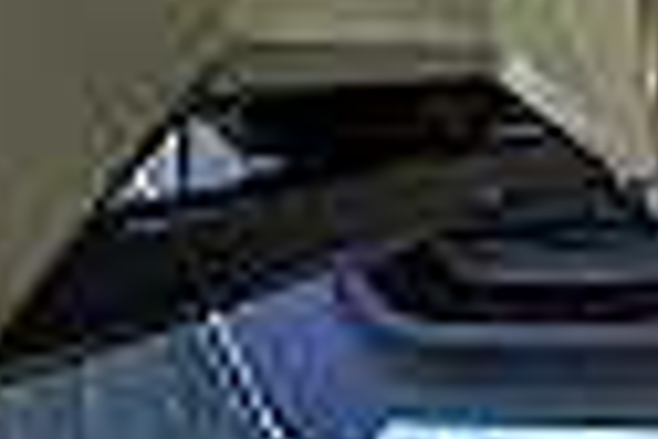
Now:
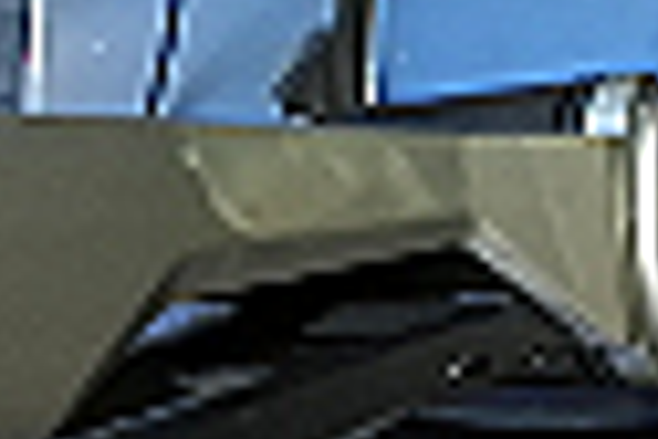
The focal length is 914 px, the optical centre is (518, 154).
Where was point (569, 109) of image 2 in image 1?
out of view
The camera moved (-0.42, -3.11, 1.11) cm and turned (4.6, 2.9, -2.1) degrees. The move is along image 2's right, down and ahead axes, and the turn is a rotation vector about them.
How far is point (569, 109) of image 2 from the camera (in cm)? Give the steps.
Match in image 1: out of view, so can't triangulate
Depth by eye ~ 35.9 cm
